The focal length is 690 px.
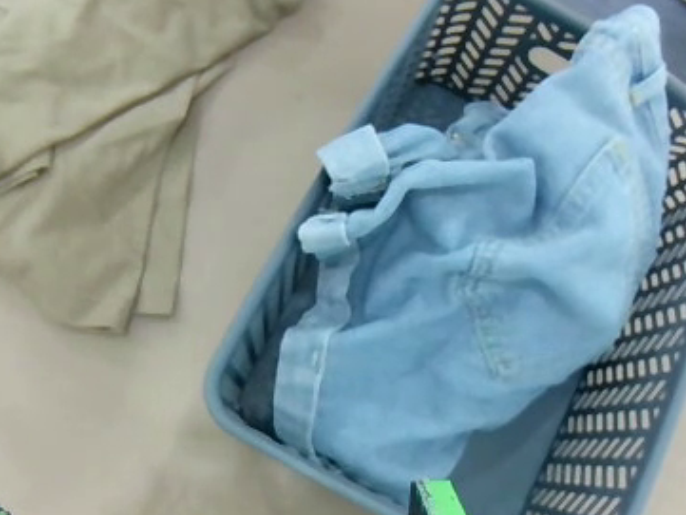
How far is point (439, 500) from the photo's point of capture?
123mm

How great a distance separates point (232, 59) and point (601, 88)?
0.266 meters

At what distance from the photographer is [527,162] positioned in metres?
0.315

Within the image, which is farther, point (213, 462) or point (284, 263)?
point (213, 462)

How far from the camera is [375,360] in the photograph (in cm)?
34.7

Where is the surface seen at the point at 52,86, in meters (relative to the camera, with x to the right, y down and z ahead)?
(-0.192, -0.118, 0.424)

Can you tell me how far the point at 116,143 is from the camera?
43.3 cm

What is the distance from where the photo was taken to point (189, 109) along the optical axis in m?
0.470

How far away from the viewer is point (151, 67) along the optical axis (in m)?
0.454

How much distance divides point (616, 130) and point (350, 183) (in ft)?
0.460

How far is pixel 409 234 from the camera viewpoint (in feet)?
1.075

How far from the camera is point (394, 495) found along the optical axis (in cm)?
37.0

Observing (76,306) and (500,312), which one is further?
(76,306)

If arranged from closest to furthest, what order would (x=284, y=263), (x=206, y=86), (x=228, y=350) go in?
(x=228, y=350) → (x=284, y=263) → (x=206, y=86)

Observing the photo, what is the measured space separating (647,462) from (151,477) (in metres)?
0.290

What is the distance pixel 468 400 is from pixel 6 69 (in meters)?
0.359

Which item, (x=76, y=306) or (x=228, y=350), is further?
(x=76, y=306)

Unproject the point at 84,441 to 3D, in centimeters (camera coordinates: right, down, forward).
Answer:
(-16.3, 11.3, 40.1)

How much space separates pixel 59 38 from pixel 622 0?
1684 millimetres

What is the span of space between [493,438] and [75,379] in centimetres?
27.3

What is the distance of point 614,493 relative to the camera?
1.090 feet

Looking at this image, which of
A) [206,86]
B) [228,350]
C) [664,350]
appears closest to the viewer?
[228,350]

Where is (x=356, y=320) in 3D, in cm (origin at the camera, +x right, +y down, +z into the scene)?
(0.7, 3.2, 35.3)
